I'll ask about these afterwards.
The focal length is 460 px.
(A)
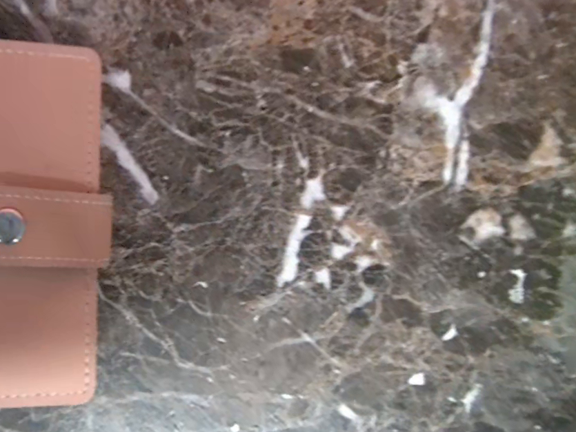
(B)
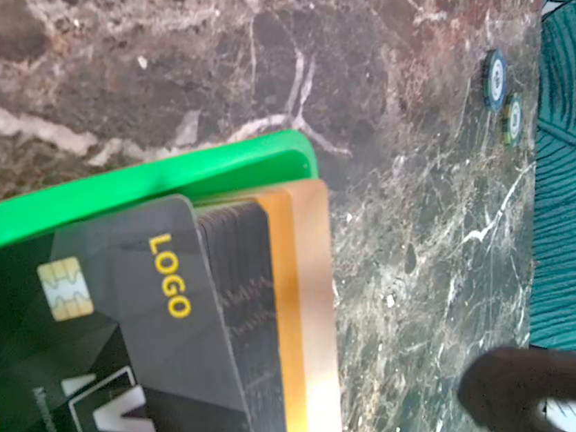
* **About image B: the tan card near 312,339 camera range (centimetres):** 12.2
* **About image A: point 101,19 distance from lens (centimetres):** 15.3
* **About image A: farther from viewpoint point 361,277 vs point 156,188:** point 361,277
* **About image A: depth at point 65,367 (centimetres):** 13.0
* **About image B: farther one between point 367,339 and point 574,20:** point 574,20
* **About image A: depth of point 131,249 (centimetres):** 15.7
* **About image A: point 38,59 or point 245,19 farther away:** point 245,19
